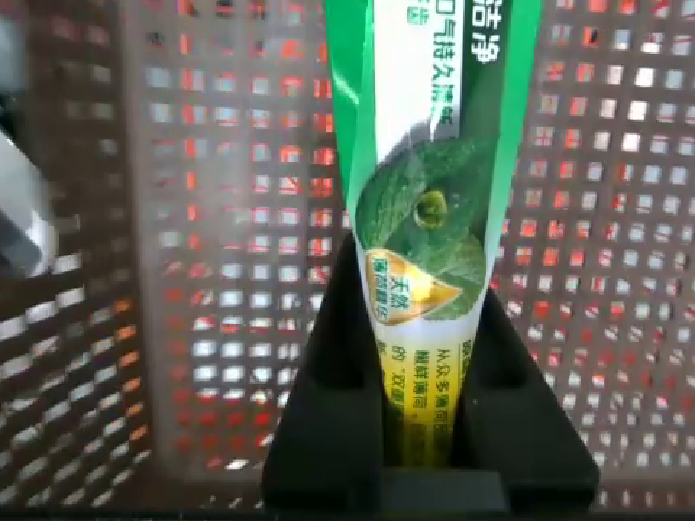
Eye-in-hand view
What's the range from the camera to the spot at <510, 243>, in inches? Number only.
7.3
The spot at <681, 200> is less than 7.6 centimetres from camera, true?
No
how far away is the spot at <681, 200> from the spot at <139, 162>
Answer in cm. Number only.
20.7
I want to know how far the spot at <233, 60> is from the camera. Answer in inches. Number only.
6.4
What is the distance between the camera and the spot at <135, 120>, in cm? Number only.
16.9
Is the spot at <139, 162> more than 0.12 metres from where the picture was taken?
Yes
